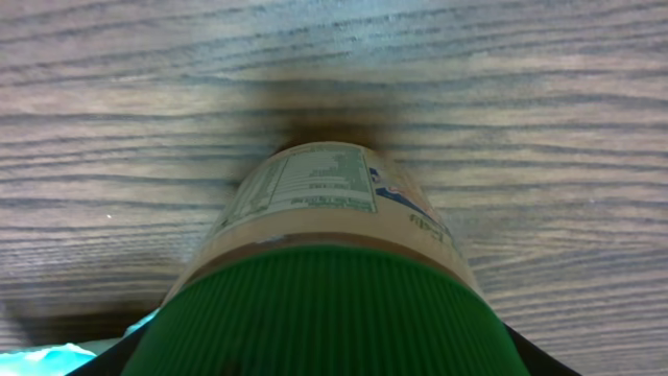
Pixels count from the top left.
Estimate depth: the spot at pixel (397, 147). (Unit: mm) Number only.

118

how far the spot at pixel (397, 147) from the spot at pixel (179, 138)
(Unit: mm) Number only.

76

Depth estimate for the spot at pixel (395, 73), please. (Unit: mm) Number only.

112

What's the range from the camera to the spot at pixel (179, 138), in mm? Number only.

118

From this vantage point, how far off is the spot at pixel (570, 107), in mm? Number only.

114

The spot at pixel (562, 200) is how far from the camera, in mm? Number only.

122

I'm wondering how far the spot at pixel (633, 285) is from the spot at pixel (562, 200). (Unit: mm) Number only.

48

How far into the scene is the spot at pixel (633, 285), counting from the camera, in mm? Number only.

131

